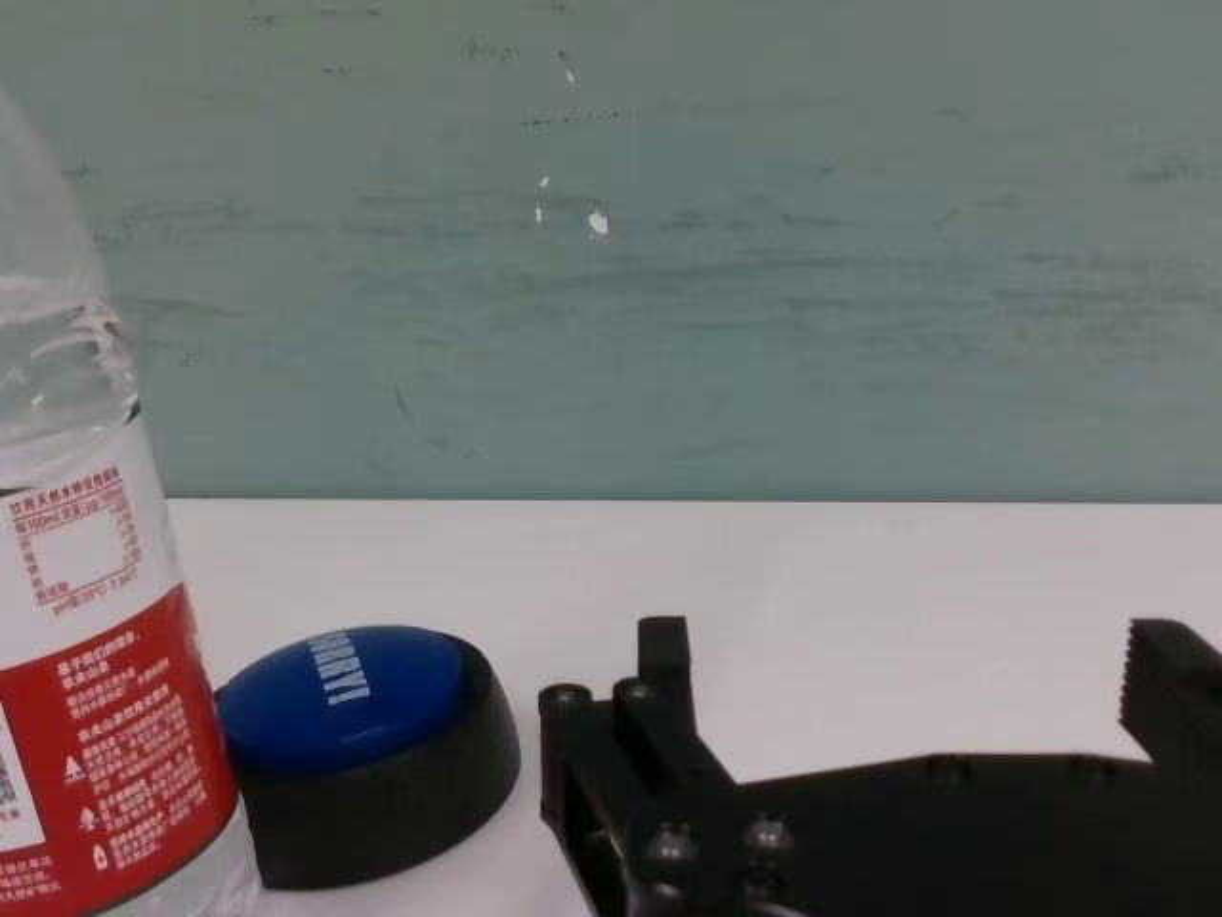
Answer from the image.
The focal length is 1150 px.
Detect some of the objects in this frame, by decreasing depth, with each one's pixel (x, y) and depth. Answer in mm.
- blue push button: [325, 703]; 290 mm
- clear plastic water bottle: [119, 795]; 219 mm

